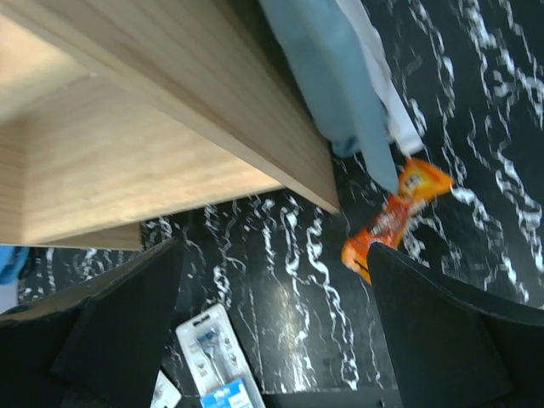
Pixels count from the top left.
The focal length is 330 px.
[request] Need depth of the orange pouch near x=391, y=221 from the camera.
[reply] 43.1 cm.
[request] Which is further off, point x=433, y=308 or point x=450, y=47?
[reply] Point x=450, y=47.
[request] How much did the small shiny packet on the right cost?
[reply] Can't tell from the photo
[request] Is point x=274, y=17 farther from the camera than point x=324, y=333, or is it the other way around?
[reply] Point x=324, y=333.
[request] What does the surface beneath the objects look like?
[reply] Black marble with white veins
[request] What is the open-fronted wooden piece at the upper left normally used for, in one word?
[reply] Storage
